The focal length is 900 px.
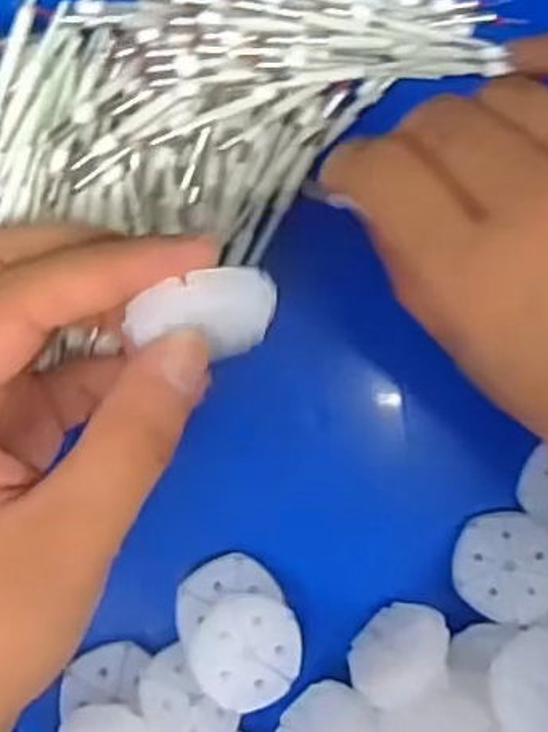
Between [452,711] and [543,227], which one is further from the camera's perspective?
[452,711]

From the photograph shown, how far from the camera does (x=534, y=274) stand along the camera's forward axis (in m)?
0.247

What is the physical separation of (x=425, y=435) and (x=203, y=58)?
0.159 m

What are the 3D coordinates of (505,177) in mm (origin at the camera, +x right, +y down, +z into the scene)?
(63, -52, 249)

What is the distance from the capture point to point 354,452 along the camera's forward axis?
0.346 m

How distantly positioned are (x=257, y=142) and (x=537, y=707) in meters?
0.214

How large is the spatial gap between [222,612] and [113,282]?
0.469 ft

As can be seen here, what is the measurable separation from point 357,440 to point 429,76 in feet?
0.447

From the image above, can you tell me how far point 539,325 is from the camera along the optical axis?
0.829 ft

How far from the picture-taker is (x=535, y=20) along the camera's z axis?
32.1 cm

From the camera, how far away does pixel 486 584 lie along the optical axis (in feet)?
1.074

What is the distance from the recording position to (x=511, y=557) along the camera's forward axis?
32.8 centimetres

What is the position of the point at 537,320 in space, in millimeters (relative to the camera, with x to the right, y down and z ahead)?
(73, -13, 252)

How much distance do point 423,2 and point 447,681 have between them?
0.234 metres

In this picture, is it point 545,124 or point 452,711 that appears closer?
point 545,124

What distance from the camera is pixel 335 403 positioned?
13.74 inches

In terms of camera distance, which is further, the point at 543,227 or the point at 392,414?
the point at 392,414

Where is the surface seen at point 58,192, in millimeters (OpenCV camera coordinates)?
(-70, -57, 287)

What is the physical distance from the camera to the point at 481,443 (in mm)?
340

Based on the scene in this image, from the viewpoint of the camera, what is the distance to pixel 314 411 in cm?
34.8

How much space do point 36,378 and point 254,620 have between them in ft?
0.374

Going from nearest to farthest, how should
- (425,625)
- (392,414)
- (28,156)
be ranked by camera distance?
(28,156) → (425,625) → (392,414)

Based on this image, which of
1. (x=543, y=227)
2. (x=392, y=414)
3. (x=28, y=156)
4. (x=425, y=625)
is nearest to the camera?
(x=543, y=227)
